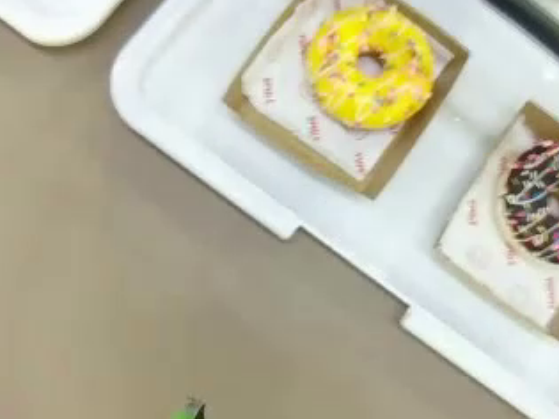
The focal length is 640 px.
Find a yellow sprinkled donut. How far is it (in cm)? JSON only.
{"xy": [357, 100], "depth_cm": 44.5}
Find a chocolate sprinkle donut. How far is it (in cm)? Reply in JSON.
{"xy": [558, 208], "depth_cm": 47.4}
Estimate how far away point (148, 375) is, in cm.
43.8
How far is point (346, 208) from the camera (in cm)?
46.7
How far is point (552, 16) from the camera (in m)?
0.295
